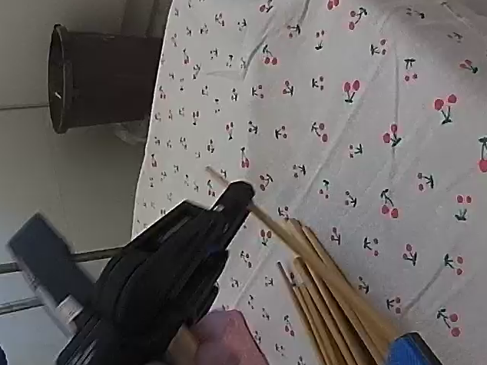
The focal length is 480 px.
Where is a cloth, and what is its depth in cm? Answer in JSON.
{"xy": [473, 197], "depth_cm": 20.9}
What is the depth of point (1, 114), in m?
1.254
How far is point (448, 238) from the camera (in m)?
0.226
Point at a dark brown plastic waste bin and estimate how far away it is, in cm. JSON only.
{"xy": [101, 76], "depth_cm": 100.8}
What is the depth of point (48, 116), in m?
1.293
